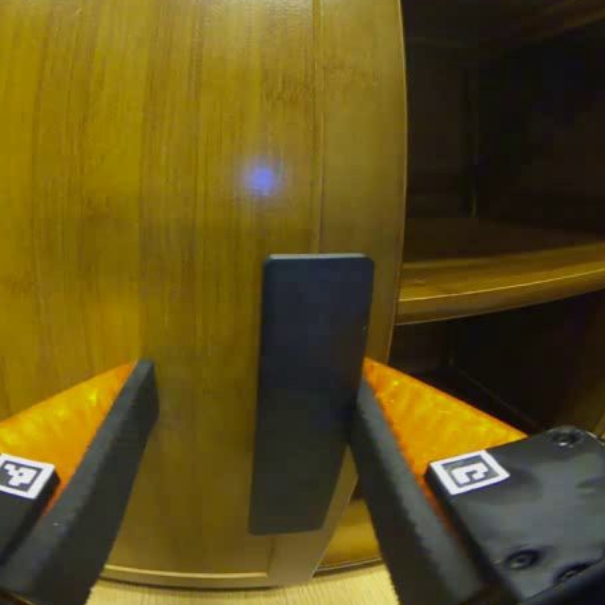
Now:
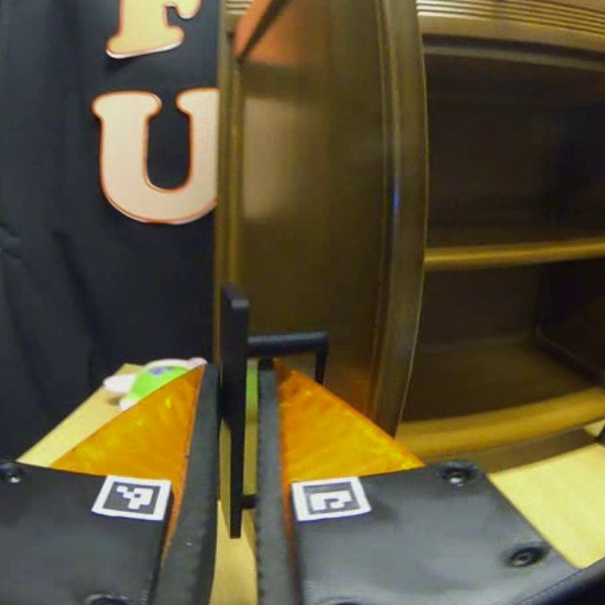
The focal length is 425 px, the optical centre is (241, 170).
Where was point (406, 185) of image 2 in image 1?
moved
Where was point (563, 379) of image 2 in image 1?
hidden
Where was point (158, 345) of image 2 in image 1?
out of view
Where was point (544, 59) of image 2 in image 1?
out of view
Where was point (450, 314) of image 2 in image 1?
hidden
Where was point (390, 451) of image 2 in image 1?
on the gripper
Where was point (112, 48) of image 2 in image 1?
out of view
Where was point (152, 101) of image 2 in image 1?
out of view
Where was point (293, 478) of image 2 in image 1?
on the gripper
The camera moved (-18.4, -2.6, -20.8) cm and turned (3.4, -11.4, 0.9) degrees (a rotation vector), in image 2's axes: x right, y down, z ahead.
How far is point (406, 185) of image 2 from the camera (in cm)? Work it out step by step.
Same point in image 1: it moved, so can't triangulate
Depth by eye ≈ 10.8 cm
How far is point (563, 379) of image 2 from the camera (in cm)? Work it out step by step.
Same point in image 1: hidden, so can't triangulate
Depth by eye ≈ 45.5 cm
